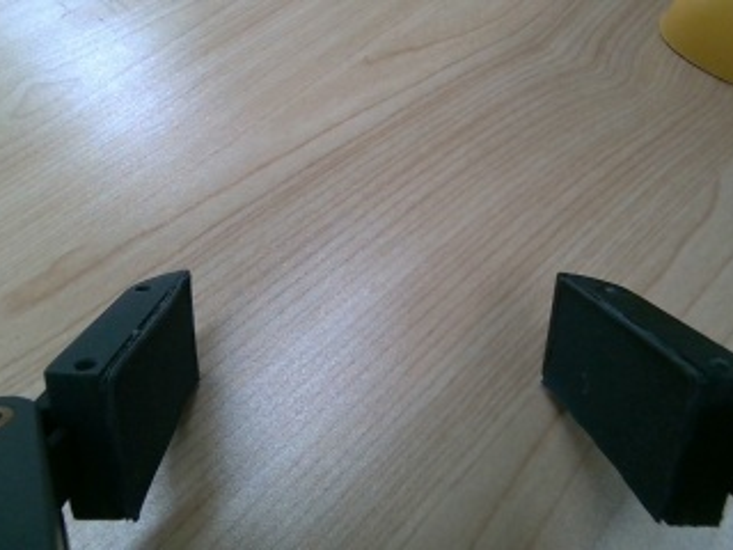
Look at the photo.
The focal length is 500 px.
The real-world distance between the spot at pixel x=624, y=173 and the spot at pixel x=688, y=418 is approximately 9 cm.
The spot at pixel x=688, y=418 is at a depth of 6 cm.
Taking depth into account, the spot at pixel x=14, y=193 and the spot at pixel x=248, y=436 are 9 cm apart.
The range from the camera to the spot at pixel x=14, y=193 is 12 cm.
Taking depth into account, the spot at pixel x=651, y=271 and the spot at pixel x=292, y=134 are 10 cm apart.
The range from the camera to the spot at pixel x=26, y=482 is 5 cm.
Out of the spot at pixel x=651, y=271 and the spot at pixel x=248, y=436, the one further from the camera is the spot at pixel x=651, y=271.
